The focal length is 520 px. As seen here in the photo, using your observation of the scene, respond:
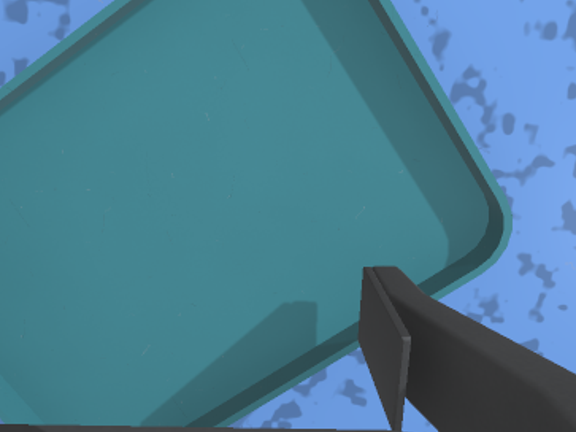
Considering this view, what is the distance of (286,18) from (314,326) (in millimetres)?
84

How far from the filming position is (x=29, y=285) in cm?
14.1

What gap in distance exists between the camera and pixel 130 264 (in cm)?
14.1

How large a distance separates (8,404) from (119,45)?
10.6 cm

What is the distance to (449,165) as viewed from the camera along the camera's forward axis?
0.140m

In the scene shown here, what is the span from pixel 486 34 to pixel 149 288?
0.367ft

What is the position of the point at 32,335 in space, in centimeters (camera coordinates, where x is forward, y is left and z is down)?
(14.5, 7.4, 3.5)

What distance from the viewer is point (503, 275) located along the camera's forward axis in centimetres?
15.3

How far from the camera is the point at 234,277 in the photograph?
0.144 meters

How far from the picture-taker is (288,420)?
0.530 feet

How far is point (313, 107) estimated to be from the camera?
0.437 ft

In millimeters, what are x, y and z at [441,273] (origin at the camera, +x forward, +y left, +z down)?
(146, -42, 16)

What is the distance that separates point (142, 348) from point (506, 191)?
0.367 feet

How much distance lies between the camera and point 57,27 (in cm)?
12.6

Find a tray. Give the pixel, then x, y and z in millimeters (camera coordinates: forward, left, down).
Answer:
(195, 186), at (137, 25, -8)
